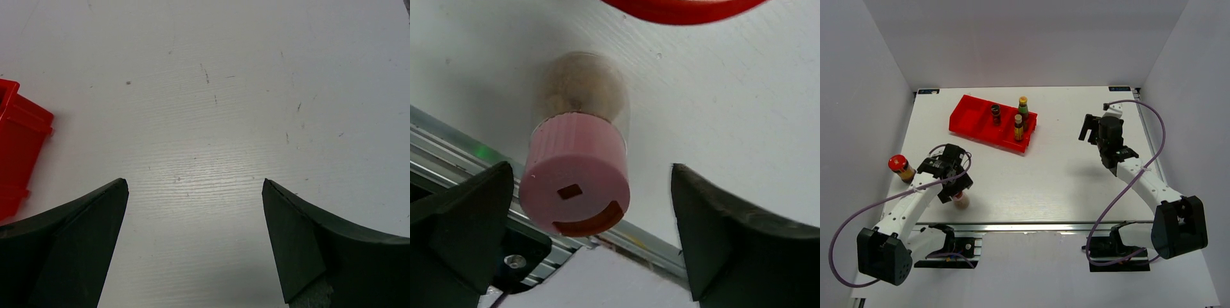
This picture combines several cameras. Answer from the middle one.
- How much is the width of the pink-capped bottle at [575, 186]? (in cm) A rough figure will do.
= 4
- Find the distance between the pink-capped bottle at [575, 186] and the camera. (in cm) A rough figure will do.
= 13
